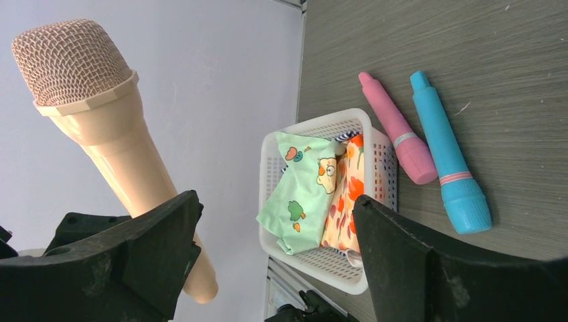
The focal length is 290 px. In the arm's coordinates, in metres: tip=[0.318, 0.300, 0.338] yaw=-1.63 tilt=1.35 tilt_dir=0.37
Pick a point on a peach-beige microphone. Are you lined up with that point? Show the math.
Peach-beige microphone: at (80, 77)
Where the gripper would land if lowered straight down: (552, 212)
Error right in the picture ≈ -0.017 m
Error up in the picture ≈ 0.053 m
Picture right, in the arm's axes = (cos(yaw), sin(yaw)) = (cos(-1.63), sin(-1.63)) = (-0.059, -0.998)
Picture up, in the arm's axes = (-sin(yaw), cos(yaw)) = (0.998, -0.059)
Move = error right × picture right + error up × picture up = -0.017 × (-0.059, -0.998) + 0.053 × (0.998, -0.059) = (0.054, 0.014) m
New position = tip + move = (0.318, 0.300) + (0.054, 0.014) = (0.372, 0.314) m
Distance to move = √(0.054² + 0.014²) = 0.056 m
Lined up (within 0.02 m)? 0.056 ≥ 0.02, so no
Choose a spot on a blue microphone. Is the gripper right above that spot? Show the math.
Blue microphone: at (466, 207)
Where the gripper would land if lowered straight down: (552, 212)
Error right in the picture ≈ -0.063 m
Error up in the picture ≈ 0.007 m
Picture right, in the arm's axes = (cos(yaw), sin(yaw)) = (cos(-1.63), sin(-1.63)) = (-0.059, -0.998)
Picture up, in the arm's axes = (-sin(yaw), cos(yaw)) = (0.998, -0.059)
Move = error right × picture right + error up × picture up = -0.063 × (-0.059, -0.998) + 0.007 × (0.998, -0.059) = (0.011, 0.062) m
New position = tip + move = (0.318, 0.300) + (0.011, 0.062) = (0.329, 0.362) m
Distance to move = √(0.011² + 0.062²) = 0.063 m
Lined up (within 0.02 m)? 0.063 ≥ 0.02, so no
